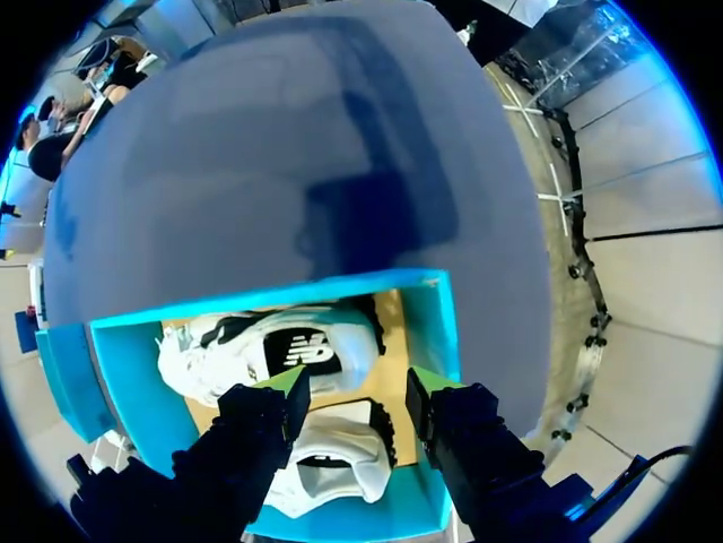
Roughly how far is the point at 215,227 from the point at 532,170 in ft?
5.040

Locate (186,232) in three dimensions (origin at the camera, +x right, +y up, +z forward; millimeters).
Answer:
(-246, 63, 272)

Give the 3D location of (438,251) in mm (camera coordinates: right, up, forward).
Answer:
(94, 30, 273)

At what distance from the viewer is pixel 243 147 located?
0.885 feet

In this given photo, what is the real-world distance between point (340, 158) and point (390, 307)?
7.46 inches

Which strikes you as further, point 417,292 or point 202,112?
point 202,112

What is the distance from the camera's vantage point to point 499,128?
0.885ft

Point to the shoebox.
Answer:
(136,385)

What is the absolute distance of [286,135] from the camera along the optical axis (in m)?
0.270

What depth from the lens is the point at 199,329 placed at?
0.215m

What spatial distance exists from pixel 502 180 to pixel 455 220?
103 millimetres

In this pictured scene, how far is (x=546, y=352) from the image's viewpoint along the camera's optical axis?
0.277 m

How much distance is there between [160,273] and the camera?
0.273 meters

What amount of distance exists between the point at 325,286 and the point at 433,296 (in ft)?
0.219

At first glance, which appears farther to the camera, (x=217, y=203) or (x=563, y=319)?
(x=563, y=319)

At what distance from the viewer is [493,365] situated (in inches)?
10.90

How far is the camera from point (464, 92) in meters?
0.269

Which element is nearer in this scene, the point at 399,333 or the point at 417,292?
the point at 417,292
